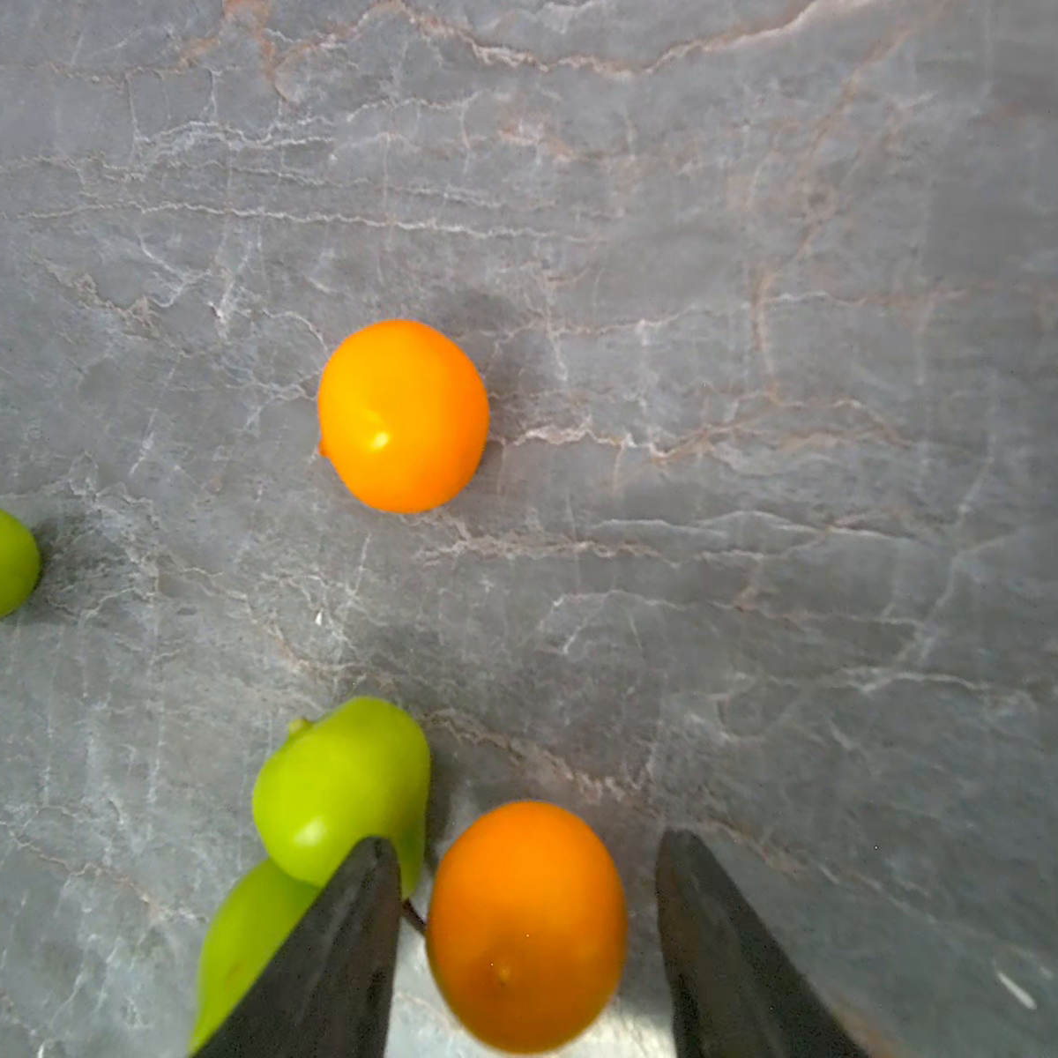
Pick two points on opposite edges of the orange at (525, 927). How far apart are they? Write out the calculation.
True size ≈ 3.0 cm
Edges: (427, 927), (626, 927)
Size in pixels = 626 - 427 = 199 px
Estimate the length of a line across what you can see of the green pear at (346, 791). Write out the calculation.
True size ≈ 3.0 cm
Edges: (256, 780), (426, 802)
Size in pixels = √((426 - 256)² + (802 - 780)²) = 171 px
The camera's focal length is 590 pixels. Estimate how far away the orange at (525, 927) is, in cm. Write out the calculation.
Distance from the camera = focal length × true size / size in pixels = 590 × 3.0 / 199 = 8.9 cm
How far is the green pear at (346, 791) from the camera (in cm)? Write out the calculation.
Distance from the camera = focal length × true size / size in pixels = 590 × 3.0 / 171 = 10.4 cm
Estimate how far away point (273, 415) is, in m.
0.144
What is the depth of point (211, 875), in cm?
13.5
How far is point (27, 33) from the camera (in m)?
0.189
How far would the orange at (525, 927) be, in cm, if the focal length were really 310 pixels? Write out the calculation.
Distance from the camera = focal length × true size / size in pixels = 310 × 3.0 / 199 = 4.7 cm
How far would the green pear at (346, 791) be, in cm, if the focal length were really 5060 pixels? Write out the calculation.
Distance from the camera = focal length × true size / size in pixels = 5060 × 3.0 / 171 = 88.8 cm
